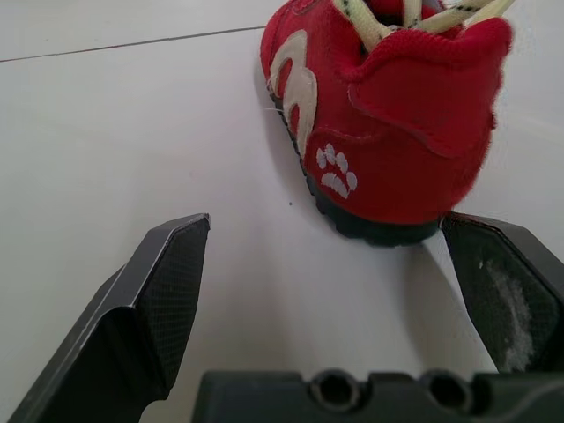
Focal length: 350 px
The spot at pixel (378, 111) sits 3.1 in from the camera.
The camera's distance to the spot at pixel (448, 323) comes out to 3.8 in.
The camera sees the spot at pixel (437, 189) at a depth of 3.6 in.
Of the two, the spot at pixel (166, 192) and the spot at pixel (435, 128), the farther is the spot at pixel (166, 192).
The image puts the spot at pixel (327, 348) at a depth of 3.7 in.
The spot at pixel (399, 156) lies at roughly 3.3 in from the camera.
